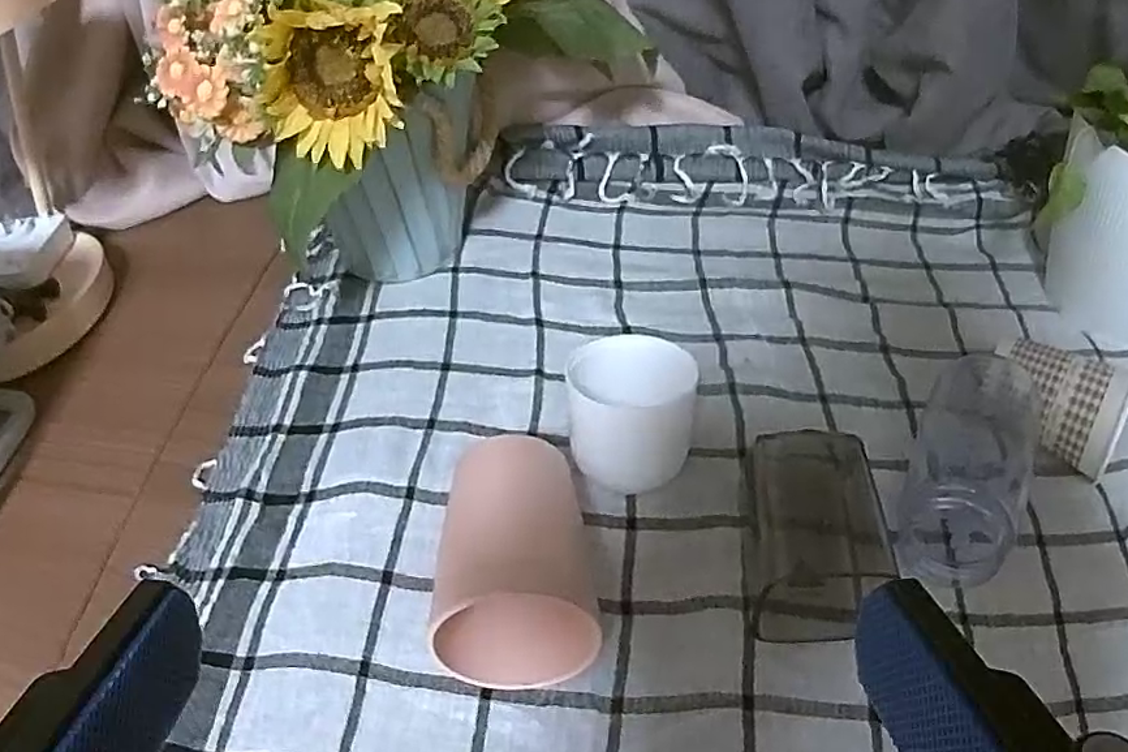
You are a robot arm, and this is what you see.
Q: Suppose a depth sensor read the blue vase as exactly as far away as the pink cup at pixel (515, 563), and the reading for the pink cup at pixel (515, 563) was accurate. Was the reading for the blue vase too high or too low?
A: Too low.
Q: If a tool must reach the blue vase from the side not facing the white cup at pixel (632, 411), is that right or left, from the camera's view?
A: Left.
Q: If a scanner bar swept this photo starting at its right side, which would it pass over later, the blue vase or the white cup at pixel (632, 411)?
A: The blue vase.
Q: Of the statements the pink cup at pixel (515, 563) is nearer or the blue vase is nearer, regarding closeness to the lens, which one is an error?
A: The blue vase is nearer.
